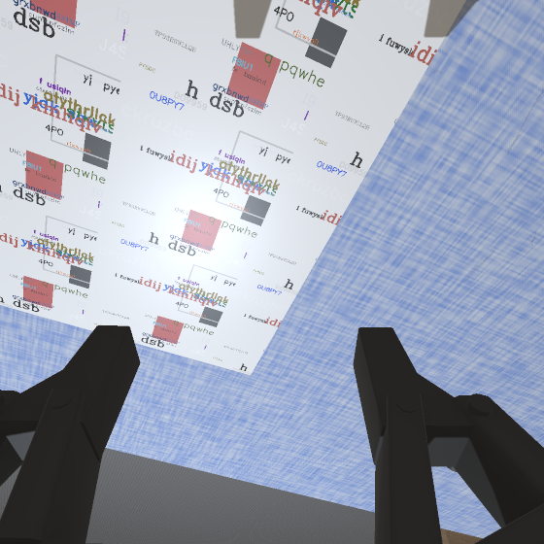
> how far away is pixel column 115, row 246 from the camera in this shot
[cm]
Looks like 22.6 cm.
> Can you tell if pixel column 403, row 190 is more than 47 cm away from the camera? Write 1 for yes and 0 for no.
0
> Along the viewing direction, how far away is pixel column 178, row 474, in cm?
Pixel column 178, row 474 sits about 162.1 cm away.
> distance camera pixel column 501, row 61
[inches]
It's about 6.5 in away.
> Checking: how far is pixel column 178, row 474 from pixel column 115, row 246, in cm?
The distance is about 167.4 cm.
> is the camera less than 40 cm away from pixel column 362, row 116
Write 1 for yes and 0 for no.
1
